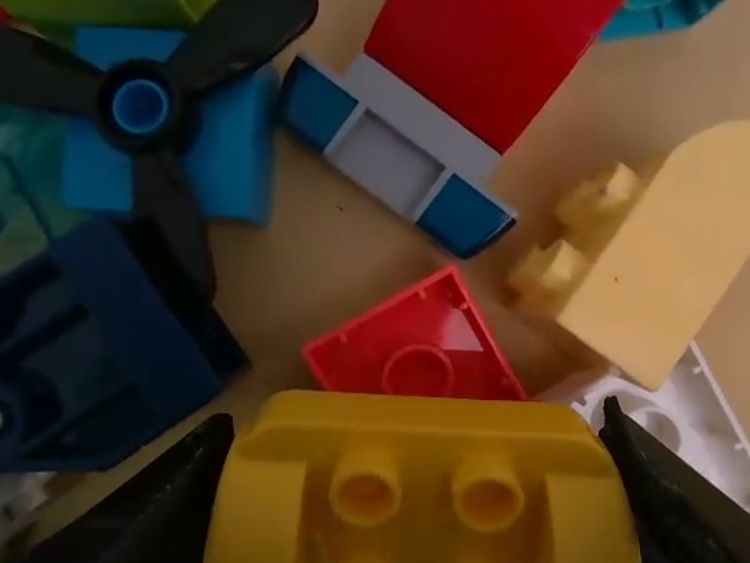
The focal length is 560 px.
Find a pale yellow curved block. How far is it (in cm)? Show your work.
Location: (692, 247)
Opposite edges: (578, 339), (728, 121)
Apparent size = √((728 - 578)² + (339 - 121)²) = 265 px
True size ≈ 4.2 cm
Depth = focal length × true size / apparent size = 560 × 4.2 / 265 = 8.9 cm
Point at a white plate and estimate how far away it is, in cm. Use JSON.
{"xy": [715, 447], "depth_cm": 11.0}
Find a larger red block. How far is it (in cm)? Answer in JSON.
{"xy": [500, 5], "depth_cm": 9.2}
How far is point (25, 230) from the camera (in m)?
0.098
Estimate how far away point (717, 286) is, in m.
0.087
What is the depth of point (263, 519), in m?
0.071
